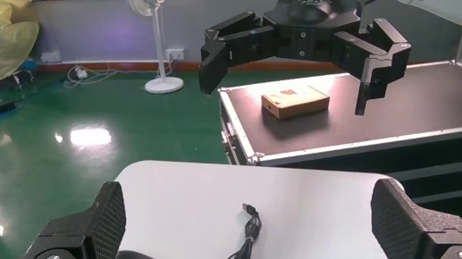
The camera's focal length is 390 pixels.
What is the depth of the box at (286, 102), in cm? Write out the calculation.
True size ≈ 25.8 cm
Edges: (264, 107), (323, 94)
Apparent size = sqrt((323 - 264)^2 + (107 - 94)^2) = 60 px
Depth = focal length * true size / apparent size = 390 * 25.8 / 60 = 167.7 cm
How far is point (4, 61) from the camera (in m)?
3.28
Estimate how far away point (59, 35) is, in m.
3.74
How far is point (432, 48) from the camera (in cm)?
320.4
